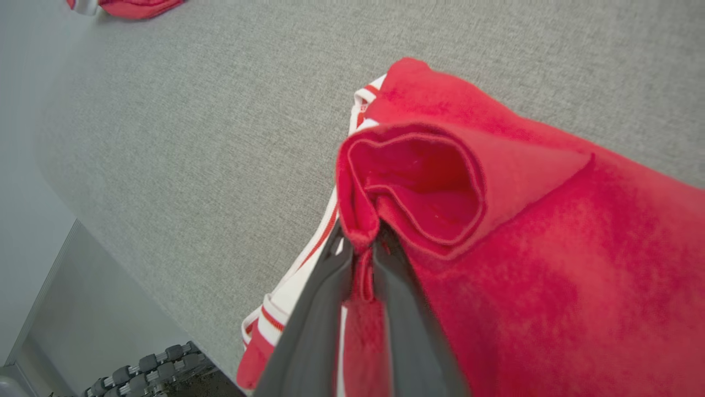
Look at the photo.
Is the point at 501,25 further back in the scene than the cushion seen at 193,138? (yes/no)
No.
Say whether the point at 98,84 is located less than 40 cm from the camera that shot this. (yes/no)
Yes.
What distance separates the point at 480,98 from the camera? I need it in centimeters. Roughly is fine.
Somewhere near 12 cm.
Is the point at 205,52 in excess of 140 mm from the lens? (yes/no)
Yes.
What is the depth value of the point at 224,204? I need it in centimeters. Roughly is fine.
17 cm from the camera.
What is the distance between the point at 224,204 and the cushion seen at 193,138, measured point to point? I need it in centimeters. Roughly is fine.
roughly 6 cm
